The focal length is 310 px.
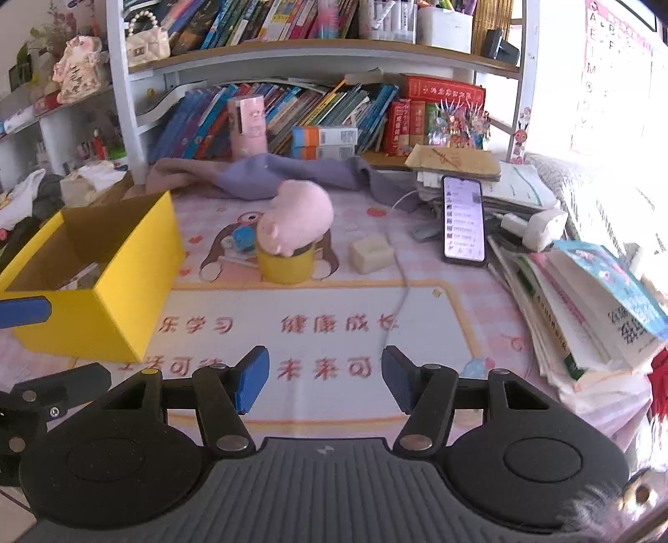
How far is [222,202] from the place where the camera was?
608mm

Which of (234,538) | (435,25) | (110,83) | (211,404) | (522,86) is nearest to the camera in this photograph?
(234,538)

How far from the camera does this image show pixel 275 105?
64.4 cm

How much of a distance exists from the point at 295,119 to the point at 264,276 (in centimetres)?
44.9

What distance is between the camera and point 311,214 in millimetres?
374

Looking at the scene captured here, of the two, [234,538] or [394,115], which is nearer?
[234,538]

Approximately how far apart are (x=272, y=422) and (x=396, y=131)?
2.217 ft

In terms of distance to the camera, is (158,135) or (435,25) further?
(158,135)

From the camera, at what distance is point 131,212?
1.306 ft

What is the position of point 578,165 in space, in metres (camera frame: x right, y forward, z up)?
(0.916, 0.785, 0.408)

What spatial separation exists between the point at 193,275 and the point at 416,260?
1.087 ft

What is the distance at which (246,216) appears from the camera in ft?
1.842

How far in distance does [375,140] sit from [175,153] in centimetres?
52.0

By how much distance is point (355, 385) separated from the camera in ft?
0.978

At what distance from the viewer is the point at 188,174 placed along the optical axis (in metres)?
0.601

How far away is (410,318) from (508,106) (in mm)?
841

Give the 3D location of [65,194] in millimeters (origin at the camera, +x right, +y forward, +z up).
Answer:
(-591, 506, 191)

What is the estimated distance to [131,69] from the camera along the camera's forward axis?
1.631 ft

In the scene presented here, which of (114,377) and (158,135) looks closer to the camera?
(114,377)

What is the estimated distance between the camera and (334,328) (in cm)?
35.7

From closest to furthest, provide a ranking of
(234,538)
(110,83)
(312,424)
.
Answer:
(234,538)
(312,424)
(110,83)

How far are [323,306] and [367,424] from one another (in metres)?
0.160

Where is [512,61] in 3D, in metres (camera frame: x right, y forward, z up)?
(0.425, 0.478, 0.490)
